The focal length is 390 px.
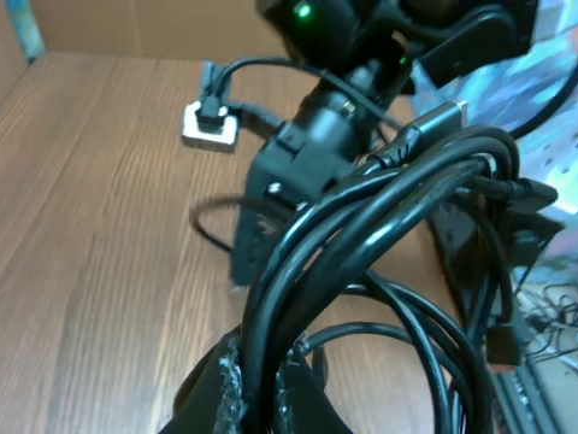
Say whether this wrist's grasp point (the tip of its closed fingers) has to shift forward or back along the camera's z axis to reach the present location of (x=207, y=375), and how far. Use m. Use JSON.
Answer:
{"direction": "back", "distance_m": 0.024}

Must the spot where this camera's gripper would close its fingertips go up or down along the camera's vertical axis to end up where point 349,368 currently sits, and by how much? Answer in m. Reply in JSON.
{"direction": "down", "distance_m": 0.138}

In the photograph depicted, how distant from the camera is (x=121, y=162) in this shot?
2.048 ft

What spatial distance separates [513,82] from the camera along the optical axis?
970 millimetres

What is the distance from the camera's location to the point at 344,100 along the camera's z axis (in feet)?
0.910

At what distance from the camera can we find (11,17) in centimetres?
71.9

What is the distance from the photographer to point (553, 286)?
5.270 feet

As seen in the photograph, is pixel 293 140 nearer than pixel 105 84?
Yes

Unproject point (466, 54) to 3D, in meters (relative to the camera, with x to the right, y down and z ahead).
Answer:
(0.116, -0.106, 0.261)

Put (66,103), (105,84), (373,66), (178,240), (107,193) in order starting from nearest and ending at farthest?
(373,66) → (178,240) → (107,193) → (66,103) → (105,84)

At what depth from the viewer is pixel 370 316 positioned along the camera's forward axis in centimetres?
47.0

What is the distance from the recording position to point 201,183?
61.3cm

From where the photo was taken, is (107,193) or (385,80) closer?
(385,80)

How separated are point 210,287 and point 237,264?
0.262 m

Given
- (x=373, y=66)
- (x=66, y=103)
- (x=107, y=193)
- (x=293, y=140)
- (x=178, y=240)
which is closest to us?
(x=293, y=140)

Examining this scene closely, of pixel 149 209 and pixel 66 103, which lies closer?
pixel 149 209

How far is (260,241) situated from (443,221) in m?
0.411

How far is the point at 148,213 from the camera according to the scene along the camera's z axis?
560mm

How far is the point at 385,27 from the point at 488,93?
0.859m

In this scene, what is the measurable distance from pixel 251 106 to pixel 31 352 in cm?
36.7

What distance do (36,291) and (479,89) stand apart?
40.19 inches

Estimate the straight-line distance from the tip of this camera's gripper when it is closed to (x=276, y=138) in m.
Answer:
0.171

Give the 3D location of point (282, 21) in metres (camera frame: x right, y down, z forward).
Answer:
(-0.005, -0.127, 0.253)

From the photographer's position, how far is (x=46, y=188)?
1.866 feet

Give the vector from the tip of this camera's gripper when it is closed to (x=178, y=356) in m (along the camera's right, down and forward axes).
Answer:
(-0.117, 0.122, 0.336)

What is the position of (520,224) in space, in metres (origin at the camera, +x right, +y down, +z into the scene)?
(0.232, 0.008, 0.405)

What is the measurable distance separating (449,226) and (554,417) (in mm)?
251
